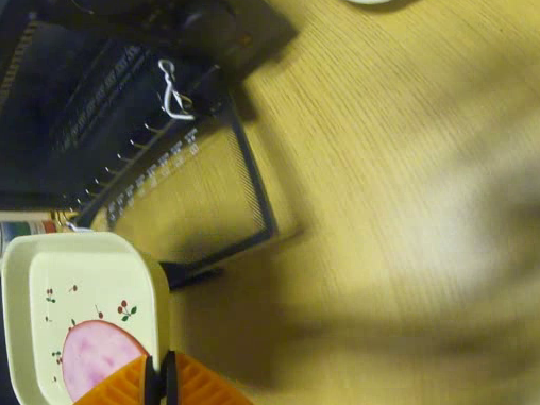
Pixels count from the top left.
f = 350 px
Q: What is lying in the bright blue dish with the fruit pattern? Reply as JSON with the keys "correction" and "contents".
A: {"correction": "The dish is pale cream, not bright blue.", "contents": "a pink oval slice that looks like ham"}
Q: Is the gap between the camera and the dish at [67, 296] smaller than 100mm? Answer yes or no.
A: no
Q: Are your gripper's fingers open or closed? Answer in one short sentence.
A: My gripper looks closed or nearly closed.
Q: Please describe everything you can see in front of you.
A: I see a yellowish wooden surface with a pale dish at the lower left, decorated with small red cherries and holding a pink oval slice. Above it are a black mesh rack or basket with metal hooks and other dark items, and the edge of something white shows at the top. The orange fingers of my gripper are at the bottom edge.
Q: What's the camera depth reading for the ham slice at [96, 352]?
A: The depth is 167mm.
